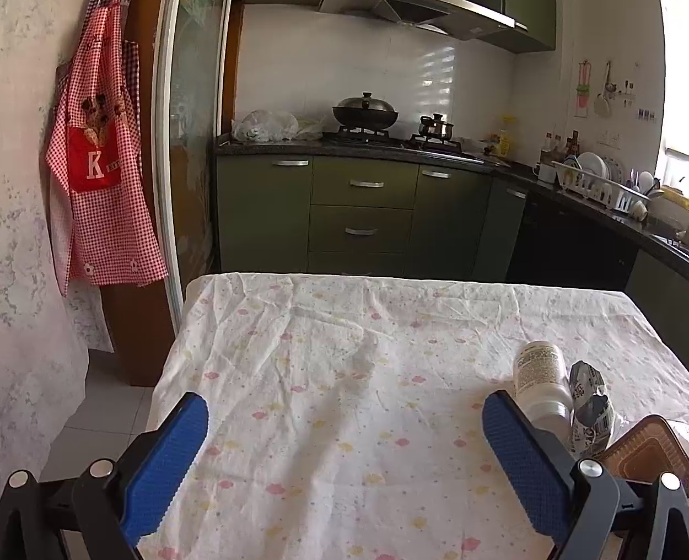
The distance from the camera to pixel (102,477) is 5 centimeters.
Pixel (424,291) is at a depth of 36 centimeters.
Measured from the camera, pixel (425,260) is 166 centimeters away.
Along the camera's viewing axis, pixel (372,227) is 153 centimeters out.
